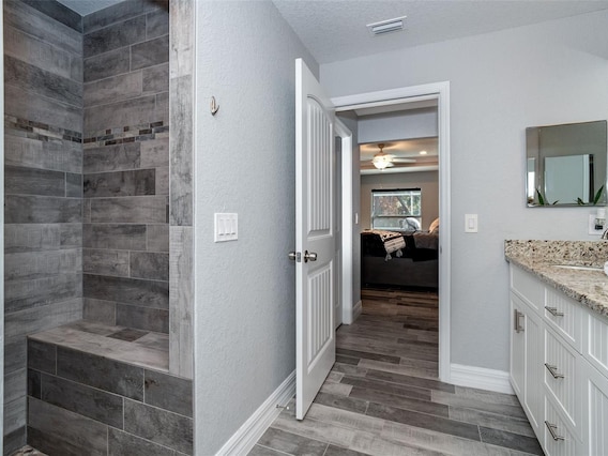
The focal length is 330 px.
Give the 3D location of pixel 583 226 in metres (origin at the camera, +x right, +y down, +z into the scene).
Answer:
(1.72, -0.01, 2.06)

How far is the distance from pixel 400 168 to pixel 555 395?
7872 millimetres

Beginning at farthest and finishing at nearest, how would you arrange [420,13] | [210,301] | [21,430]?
[420,13], [21,430], [210,301]

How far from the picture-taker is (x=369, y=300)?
4672 mm

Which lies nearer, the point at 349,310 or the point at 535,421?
the point at 535,421

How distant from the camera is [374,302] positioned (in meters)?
4.55

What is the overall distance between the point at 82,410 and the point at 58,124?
162 cm

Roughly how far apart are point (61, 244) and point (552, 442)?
271cm

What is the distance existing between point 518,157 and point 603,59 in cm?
71

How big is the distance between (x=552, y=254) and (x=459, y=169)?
771 mm

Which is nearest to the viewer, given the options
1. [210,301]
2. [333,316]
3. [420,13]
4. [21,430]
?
[210,301]

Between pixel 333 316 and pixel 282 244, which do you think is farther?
pixel 333 316

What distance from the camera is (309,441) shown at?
1.69 meters

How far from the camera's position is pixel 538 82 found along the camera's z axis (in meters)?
2.13

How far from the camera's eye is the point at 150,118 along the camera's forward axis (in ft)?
6.40

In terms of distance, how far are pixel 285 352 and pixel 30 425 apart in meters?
1.40

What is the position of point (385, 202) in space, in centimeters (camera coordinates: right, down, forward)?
(233, -72, 942)

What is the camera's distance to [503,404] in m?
2.05

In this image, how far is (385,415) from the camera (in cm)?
192

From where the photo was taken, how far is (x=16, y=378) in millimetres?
1684

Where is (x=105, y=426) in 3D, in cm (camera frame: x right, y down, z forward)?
(-90, 90, 147)

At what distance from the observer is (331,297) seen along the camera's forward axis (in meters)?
2.45

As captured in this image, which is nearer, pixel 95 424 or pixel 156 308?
pixel 95 424
